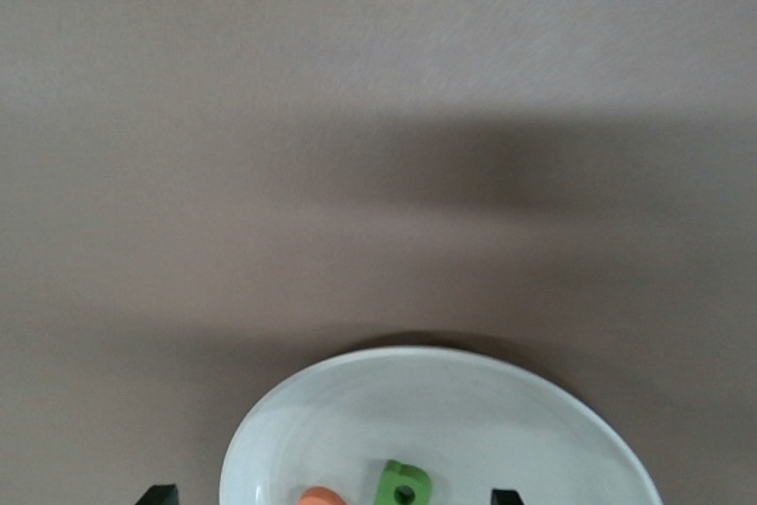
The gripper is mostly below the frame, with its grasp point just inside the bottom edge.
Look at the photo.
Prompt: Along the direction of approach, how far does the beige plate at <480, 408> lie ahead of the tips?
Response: 6.4 cm.

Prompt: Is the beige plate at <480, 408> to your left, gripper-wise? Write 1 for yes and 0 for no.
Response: 0

